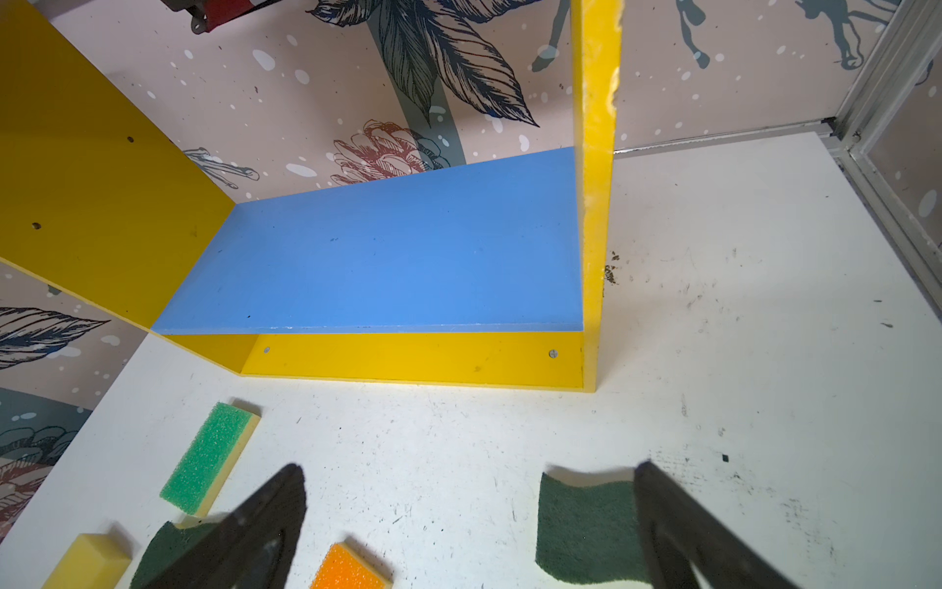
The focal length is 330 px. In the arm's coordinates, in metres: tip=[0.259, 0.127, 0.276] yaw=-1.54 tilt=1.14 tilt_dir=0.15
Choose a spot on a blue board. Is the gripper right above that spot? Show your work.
Blue board: pixel (443, 250)
Spot straight below the gripper: (542, 531)
Gap right in the image ≈ -0.054 m
Gap up in the image ≈ 0.208 m
Image right, in the arm's axes = (cos(yaw), sin(yaw)) = (cos(-1.54), sin(-1.54)) = (0.031, -1.000)
Image up, in the arm's axes = (-sin(yaw), cos(yaw)) = (1.000, 0.031)
Move = gap right × image right + gap up × image up = -0.054 × (0.031, -1.000) + 0.208 × (1.000, 0.031) = (0.206, 0.060) m
Target = tip + move = (0.259, 0.127) + (0.206, 0.060) = (0.465, 0.187) m
Distance to move = √(0.206² + 0.060²) = 0.215 m
Lined up (within 0.02 m)? 0.215 ≥ 0.02, so no
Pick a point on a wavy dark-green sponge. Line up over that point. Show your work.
Wavy dark-green sponge: pixel (587, 520)
Spot straight below the gripper: (542, 531)
Gap right in the image ≈ 0.038 m
Gap up in the image ≈ 0.006 m
Image right, in the arm's axes = (cos(yaw), sin(yaw)) = (cos(-1.54), sin(-1.54)) = (0.031, -1.000)
Image up, in the arm's axes = (-sin(yaw), cos(yaw)) = (1.000, 0.031)
Move = gap right × image right + gap up × image up = 0.038 × (0.031, -1.000) + 0.006 × (1.000, 0.031) = (0.007, -0.038) m
Target = tip + move = (0.259, 0.127) + (0.007, -0.038) = (0.266, 0.089) m
Distance to move = √(0.007² + (-0.038)²) = 0.039 m
Lined up before the move (within 0.02 m)? 0.039 ≥ 0.02, so no
